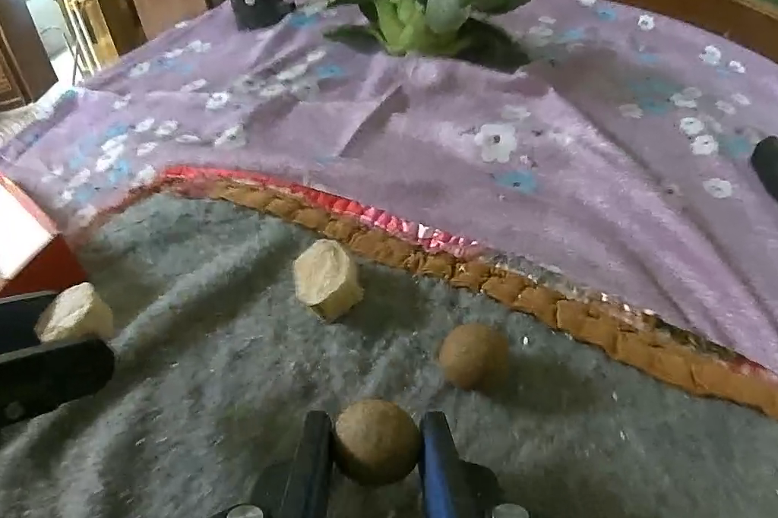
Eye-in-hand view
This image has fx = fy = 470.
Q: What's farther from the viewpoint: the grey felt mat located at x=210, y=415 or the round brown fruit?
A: the grey felt mat
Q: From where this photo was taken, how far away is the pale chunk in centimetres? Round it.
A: about 12 centimetres
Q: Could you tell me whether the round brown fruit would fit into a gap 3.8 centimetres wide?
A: yes
